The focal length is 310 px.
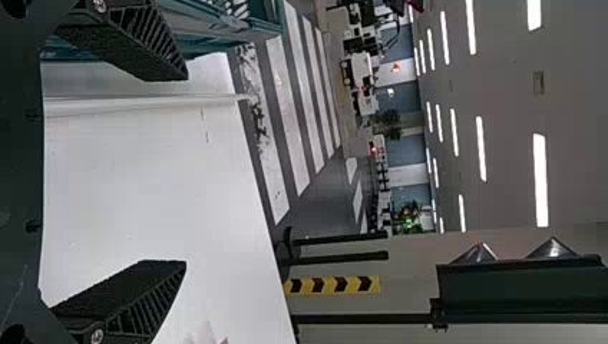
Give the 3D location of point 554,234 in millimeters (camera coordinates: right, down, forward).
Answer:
(2105, 538, 2593)

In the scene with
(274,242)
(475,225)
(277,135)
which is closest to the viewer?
(274,242)

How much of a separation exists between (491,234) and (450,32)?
5.88 m

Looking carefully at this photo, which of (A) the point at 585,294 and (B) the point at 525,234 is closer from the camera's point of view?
(A) the point at 585,294

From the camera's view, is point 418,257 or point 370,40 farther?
point 370,40

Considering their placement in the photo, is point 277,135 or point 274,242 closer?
point 274,242

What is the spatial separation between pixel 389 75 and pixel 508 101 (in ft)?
24.88

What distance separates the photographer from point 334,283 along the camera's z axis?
8.097ft

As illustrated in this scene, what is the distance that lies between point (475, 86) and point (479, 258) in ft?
17.10

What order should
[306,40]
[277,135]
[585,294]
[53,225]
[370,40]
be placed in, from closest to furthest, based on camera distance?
[53,225] → [585,294] → [277,135] → [306,40] → [370,40]

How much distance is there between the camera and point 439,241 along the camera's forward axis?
9.142 ft

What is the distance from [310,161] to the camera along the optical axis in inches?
156.73

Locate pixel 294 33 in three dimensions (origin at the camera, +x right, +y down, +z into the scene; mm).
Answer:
(-125, -1815, 4102)

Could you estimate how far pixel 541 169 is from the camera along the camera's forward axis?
358.7cm

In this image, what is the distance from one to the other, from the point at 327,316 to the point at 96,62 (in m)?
1.66

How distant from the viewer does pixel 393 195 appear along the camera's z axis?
11.85 meters

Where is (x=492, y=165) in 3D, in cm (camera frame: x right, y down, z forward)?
(330.8, -8.8, 542.6)

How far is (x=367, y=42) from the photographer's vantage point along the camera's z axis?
29.412 feet

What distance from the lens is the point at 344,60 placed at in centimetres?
719.7

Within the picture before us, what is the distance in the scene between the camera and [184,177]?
44.2 cm

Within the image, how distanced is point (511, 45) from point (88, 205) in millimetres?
5007

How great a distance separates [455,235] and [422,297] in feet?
2.59

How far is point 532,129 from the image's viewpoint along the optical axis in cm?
372.2
